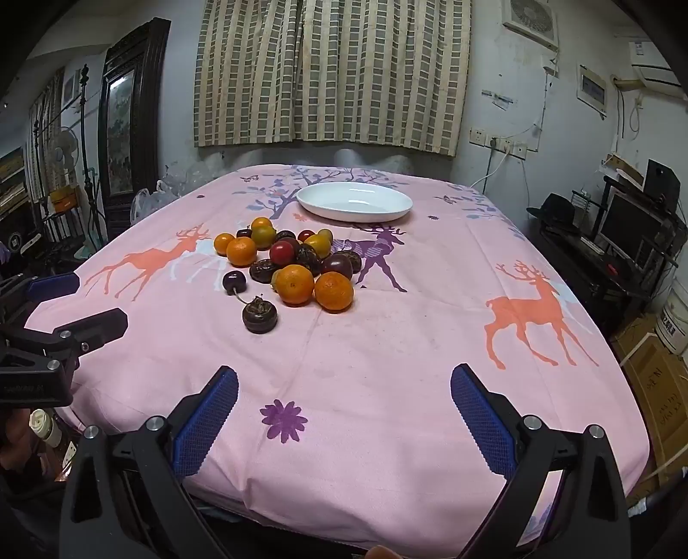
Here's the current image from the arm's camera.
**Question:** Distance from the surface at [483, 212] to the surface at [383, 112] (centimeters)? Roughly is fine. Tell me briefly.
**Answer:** Around 78 cm.

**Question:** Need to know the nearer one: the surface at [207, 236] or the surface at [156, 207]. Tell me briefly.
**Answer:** Pretty sure it's the surface at [207, 236].

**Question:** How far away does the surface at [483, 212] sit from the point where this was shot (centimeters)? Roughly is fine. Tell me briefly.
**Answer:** It's roughly 61 cm from the lens.

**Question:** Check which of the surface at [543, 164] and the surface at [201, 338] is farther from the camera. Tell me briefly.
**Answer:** I think the surface at [543, 164].

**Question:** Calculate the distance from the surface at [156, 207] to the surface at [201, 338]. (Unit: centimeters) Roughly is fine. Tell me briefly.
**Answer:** About 134 cm.

